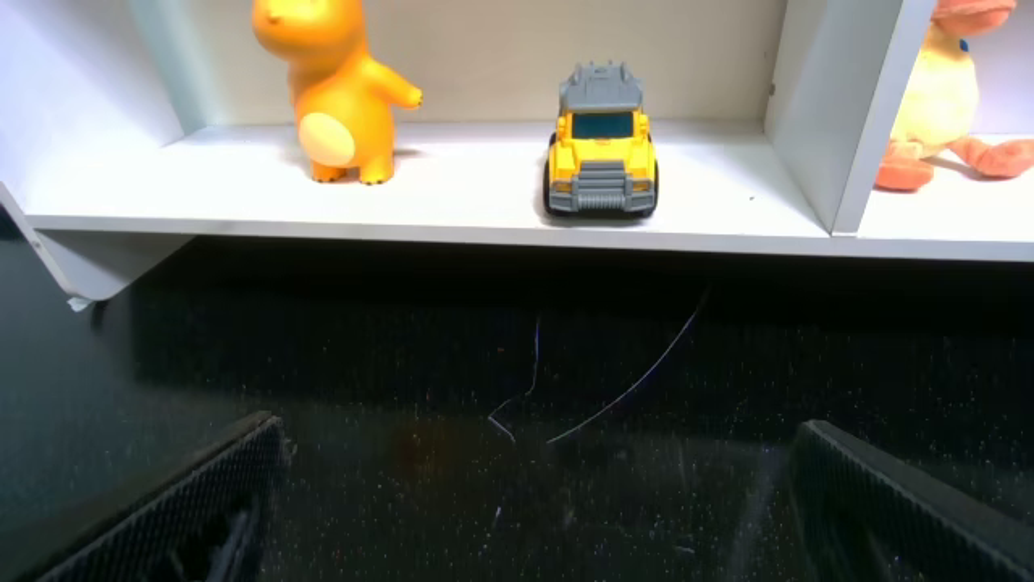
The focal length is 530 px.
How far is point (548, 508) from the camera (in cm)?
25.1
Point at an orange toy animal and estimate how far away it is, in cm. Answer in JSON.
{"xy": [346, 89], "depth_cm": 32.7}
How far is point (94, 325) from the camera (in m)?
0.409
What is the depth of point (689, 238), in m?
0.285
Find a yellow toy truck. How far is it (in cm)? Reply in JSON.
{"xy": [601, 180], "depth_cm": 26.9}
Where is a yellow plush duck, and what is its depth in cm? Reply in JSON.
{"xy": [942, 96], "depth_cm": 29.6}
